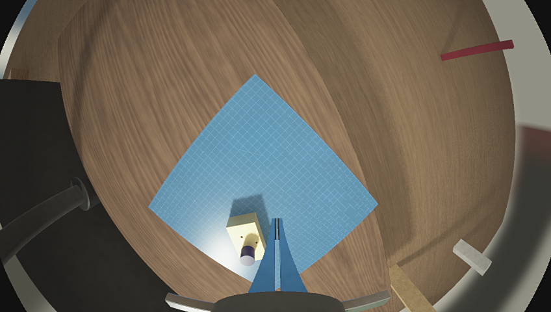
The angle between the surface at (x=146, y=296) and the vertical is 0°.
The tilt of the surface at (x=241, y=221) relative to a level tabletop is 89°.
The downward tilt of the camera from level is 78°.
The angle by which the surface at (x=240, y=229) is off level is 0°.
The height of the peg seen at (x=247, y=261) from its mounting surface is 3 cm.
